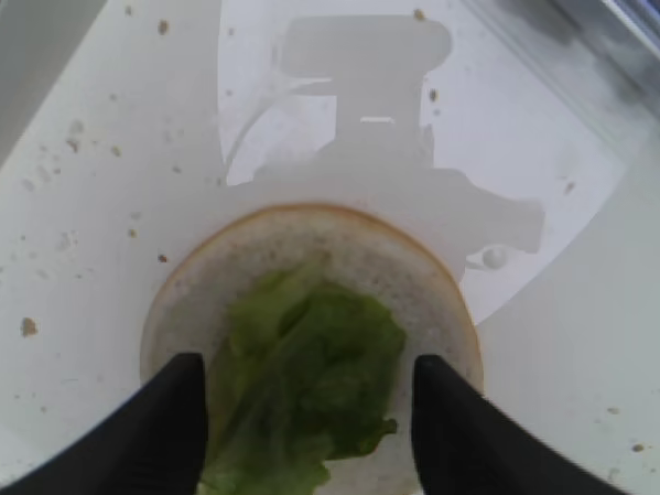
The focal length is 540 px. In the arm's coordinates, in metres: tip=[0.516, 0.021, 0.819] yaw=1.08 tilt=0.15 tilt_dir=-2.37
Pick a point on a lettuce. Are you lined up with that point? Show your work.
Lettuce: at (301, 377)
Going straight down, the gripper lands at: (315, 374)
Error right in the picture ≈ -0.003 m
Error up in the picture ≈ -0.001 m
Picture right, in the arm's axes = (cos(yaw), sin(yaw)) = (cos(1.08), sin(1.08)) = (0.471, 0.882)
Picture up, in the arm's axes = (-sin(yaw), cos(yaw)) = (-0.882, 0.471)
Move = error right × picture right + error up × picture up = -0.003 × (0.471, 0.882) + (-0.001) × (-0.882, 0.471) = (-0.001, -0.003) m
Target = tip + move = (0.516, 0.021) + (-0.001, -0.003) = (0.515, 0.018) m
Length of the move = √((-0.001)² + (-0.003)²) = 0.003 m
Lined up (within 0.02 m)? 0.003 < 0.02, so yes
